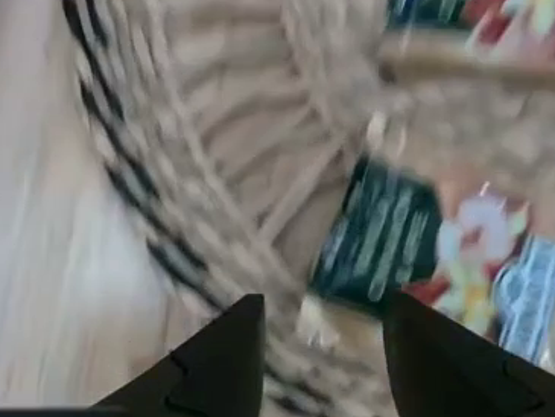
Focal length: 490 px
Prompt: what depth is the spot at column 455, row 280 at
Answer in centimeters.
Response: 13.8

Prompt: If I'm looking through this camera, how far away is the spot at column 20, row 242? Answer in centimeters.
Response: 14.0

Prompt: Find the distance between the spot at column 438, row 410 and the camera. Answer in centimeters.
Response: 7.5

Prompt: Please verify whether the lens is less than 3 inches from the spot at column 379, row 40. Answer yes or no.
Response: no

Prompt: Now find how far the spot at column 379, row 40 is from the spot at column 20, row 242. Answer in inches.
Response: 4.7

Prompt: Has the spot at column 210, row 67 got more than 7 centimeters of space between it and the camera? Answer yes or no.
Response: yes

